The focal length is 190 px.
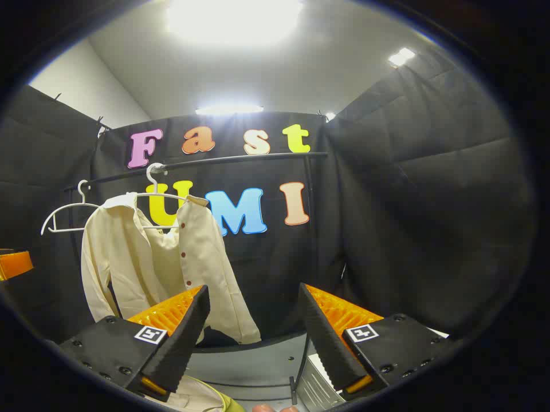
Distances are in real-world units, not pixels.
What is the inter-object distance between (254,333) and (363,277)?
27.59 inches

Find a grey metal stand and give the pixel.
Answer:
(309, 383)

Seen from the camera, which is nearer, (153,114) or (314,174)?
(314,174)

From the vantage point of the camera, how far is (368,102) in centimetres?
79.3

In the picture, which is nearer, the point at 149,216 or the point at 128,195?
the point at 128,195

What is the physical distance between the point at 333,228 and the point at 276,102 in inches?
100.39

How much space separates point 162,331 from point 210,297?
504 millimetres

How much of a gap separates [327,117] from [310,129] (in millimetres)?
278

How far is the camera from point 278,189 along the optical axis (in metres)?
1.137

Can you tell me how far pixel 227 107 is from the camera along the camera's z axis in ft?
8.281

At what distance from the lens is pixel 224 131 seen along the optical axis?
1147 millimetres

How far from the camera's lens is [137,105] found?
176.4 cm

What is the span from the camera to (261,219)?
3.550ft

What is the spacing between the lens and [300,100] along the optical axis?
257.0cm

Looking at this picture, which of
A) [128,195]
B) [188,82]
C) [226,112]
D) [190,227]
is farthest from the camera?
[188,82]

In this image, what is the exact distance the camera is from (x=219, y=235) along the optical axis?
52.7 centimetres

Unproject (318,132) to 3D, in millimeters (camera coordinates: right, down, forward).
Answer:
(355, -657, 1319)

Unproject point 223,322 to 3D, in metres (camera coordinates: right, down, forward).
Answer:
(-0.162, 0.447, 0.482)
